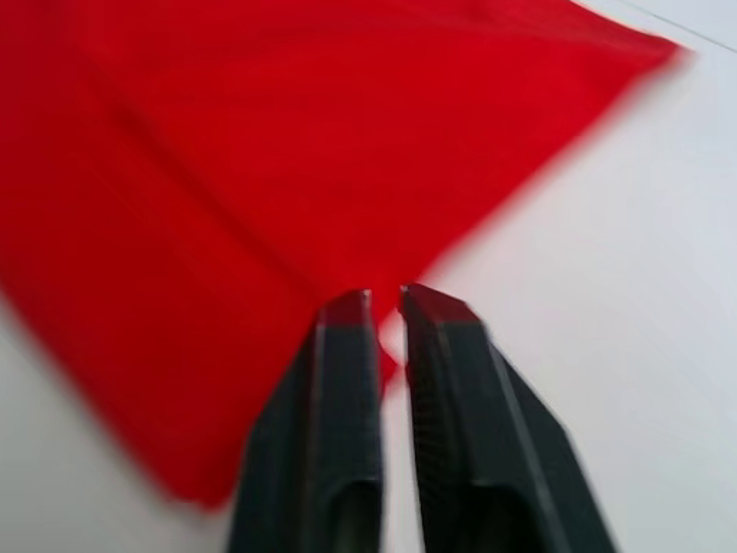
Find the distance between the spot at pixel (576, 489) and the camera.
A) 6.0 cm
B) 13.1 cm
A) 6.0 cm
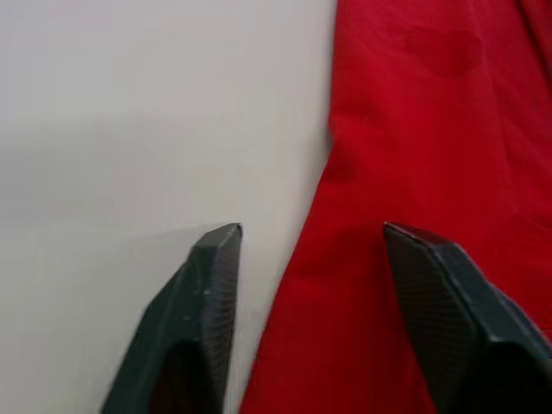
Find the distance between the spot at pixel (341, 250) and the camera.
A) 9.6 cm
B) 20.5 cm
A) 9.6 cm
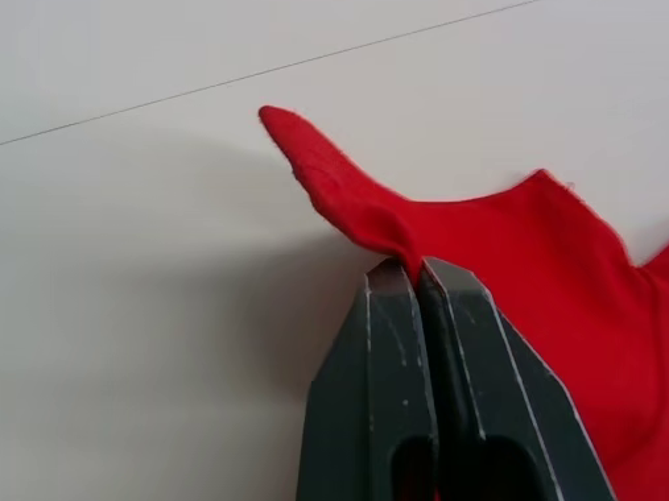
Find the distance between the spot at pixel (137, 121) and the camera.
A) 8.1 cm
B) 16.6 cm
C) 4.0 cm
B) 16.6 cm
